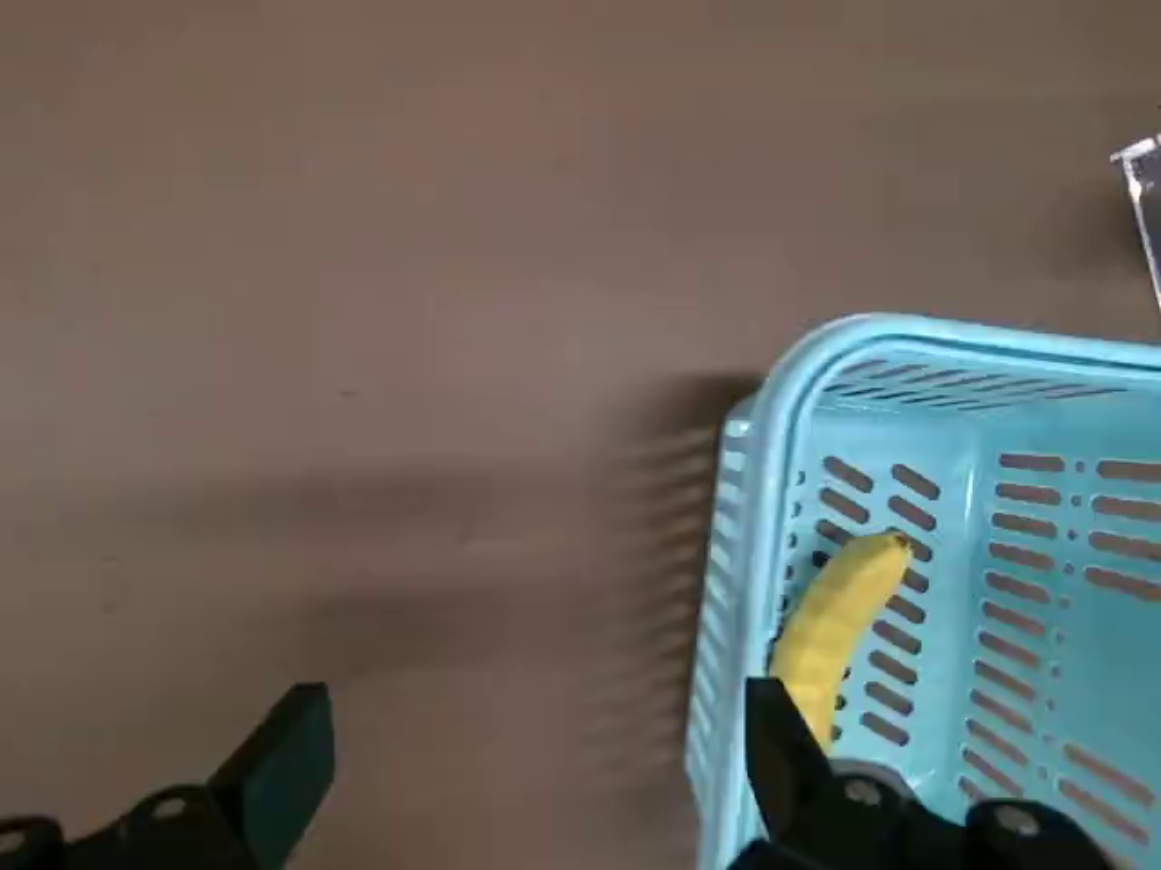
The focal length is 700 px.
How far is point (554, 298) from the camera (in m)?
0.391
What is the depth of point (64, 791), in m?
0.379
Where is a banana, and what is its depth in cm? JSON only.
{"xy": [840, 606], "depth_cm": 35.6}
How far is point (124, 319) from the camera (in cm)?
37.5
